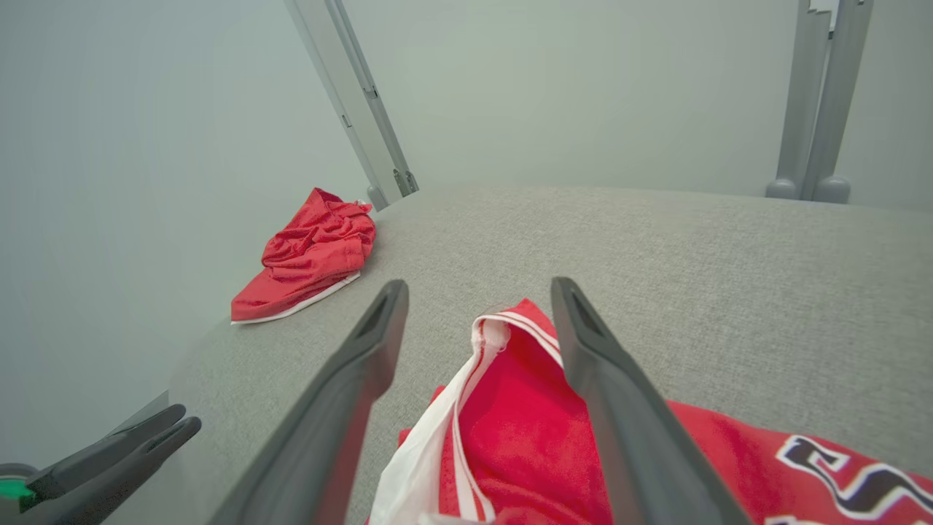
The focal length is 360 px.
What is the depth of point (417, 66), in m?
0.899
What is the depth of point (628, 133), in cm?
66.0
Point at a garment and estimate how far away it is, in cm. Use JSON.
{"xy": [315, 254], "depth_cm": 40.8}
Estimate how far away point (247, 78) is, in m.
0.837
